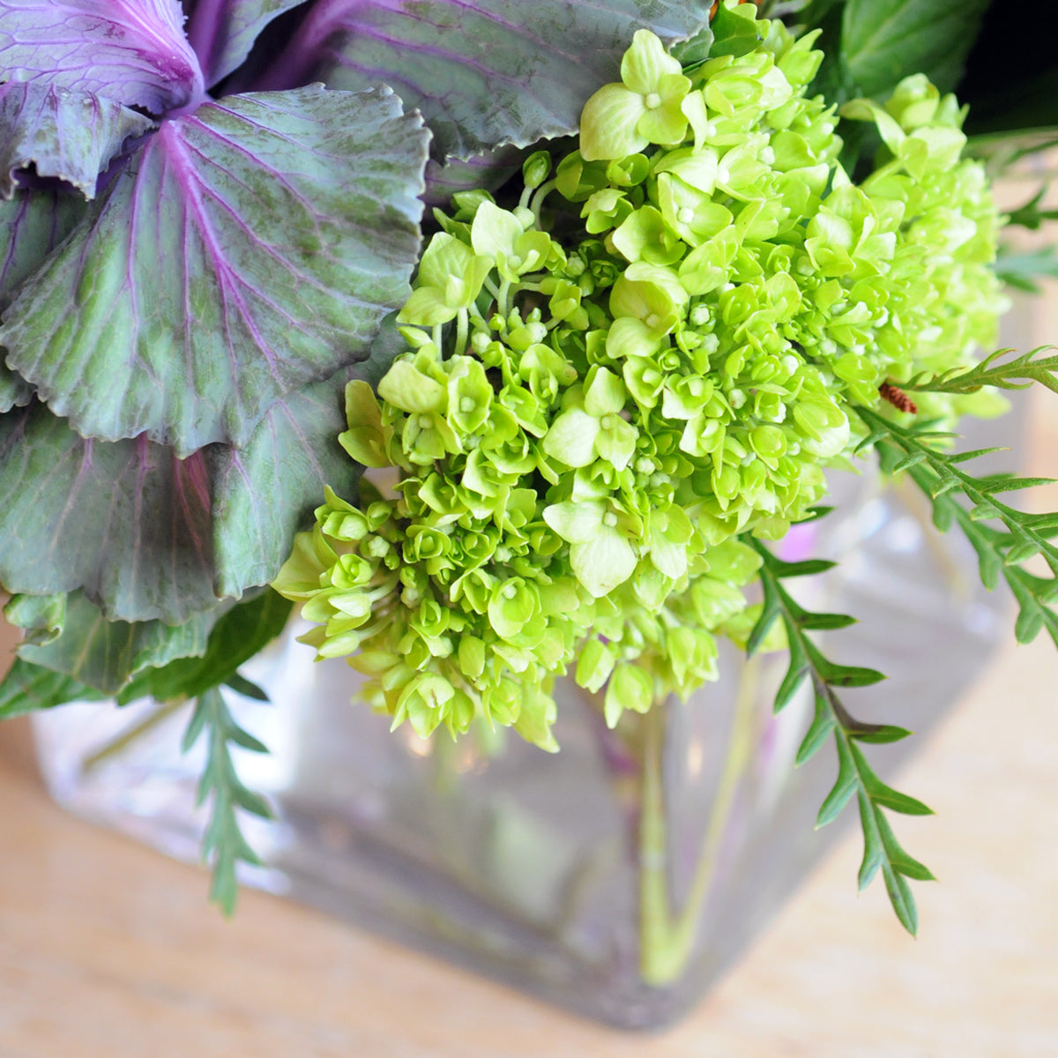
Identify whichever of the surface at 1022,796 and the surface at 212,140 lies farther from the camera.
surface at 1022,796

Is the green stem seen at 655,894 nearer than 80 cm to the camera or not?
Yep.

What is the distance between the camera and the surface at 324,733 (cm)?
36.1

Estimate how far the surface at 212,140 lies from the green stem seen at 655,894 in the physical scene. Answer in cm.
18.6

